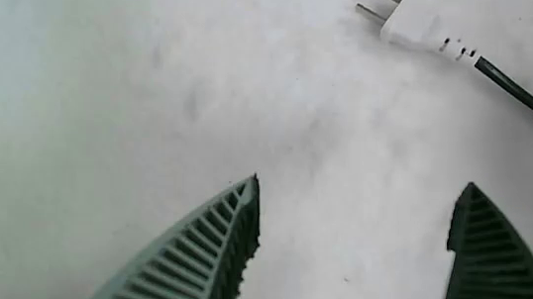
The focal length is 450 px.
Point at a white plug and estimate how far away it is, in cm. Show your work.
Pixel: (413, 26)
Opposite edges: (411, 48), (428, 4)
Apparent span = sqrt((428 - 411)**2 + (48 - 4)**2) = 47 px
Actual span ~ 1.7 cm
Distance from the camera = focal length * actual span / apparent span = 450 * 1.7 / 47 = 16.3 cm
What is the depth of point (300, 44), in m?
0.170
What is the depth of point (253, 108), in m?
0.166
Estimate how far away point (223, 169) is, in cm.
16.3
